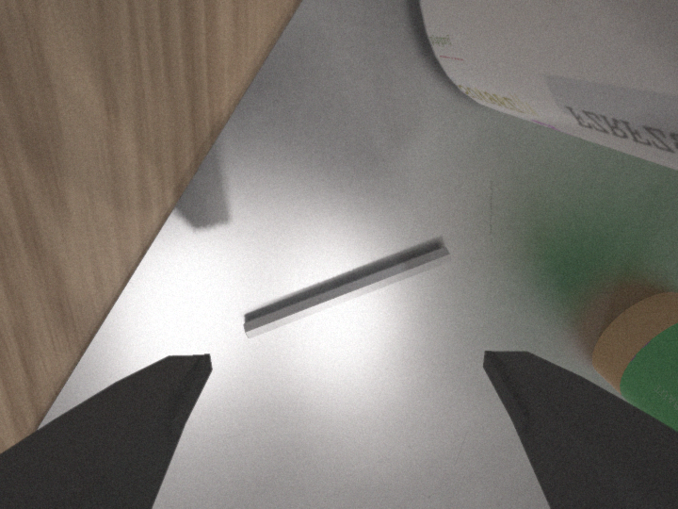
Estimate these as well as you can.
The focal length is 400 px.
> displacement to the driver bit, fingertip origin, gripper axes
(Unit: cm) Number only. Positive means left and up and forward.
[0.0, 0.1, 3.3]
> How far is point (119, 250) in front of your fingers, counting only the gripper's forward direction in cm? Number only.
2.2
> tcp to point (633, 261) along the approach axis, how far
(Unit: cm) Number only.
6.5
